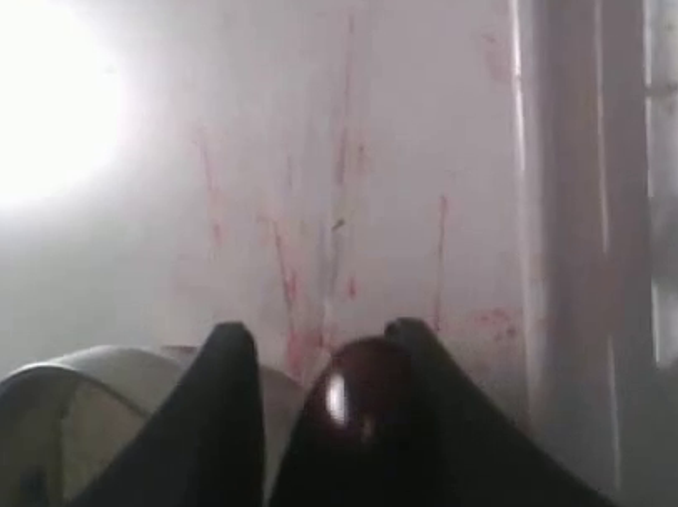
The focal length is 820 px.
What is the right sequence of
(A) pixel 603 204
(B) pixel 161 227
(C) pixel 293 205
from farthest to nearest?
(B) pixel 161 227
(C) pixel 293 205
(A) pixel 603 204

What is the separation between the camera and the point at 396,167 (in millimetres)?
187

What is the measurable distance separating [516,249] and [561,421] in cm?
3.5

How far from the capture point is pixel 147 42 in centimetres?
24.3

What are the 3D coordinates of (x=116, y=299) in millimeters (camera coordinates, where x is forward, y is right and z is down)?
(271, -73, 15)

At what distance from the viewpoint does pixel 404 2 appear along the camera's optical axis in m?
0.180

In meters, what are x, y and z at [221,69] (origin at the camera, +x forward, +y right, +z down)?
(0.223, -0.032, -0.051)

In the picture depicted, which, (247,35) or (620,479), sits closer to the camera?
(620,479)

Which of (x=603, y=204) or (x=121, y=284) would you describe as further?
(x=121, y=284)

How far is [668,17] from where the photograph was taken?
0.144 m

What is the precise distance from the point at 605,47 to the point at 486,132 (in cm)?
2.9

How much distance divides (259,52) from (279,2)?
0.047 ft

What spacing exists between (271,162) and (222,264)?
36 mm

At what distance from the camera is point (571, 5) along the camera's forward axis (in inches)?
6.08

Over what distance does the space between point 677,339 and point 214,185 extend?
5.06 inches

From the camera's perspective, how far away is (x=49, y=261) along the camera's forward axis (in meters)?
0.297

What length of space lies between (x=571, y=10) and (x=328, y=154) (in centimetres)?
6.9

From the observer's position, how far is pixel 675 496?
0.510 ft

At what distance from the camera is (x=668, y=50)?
0.144 meters

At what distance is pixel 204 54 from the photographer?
0.227 m

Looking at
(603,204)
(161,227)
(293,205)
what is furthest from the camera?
(161,227)

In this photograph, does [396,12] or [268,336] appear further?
[268,336]

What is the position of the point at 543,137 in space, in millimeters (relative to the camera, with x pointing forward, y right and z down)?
(162, 40, -23)
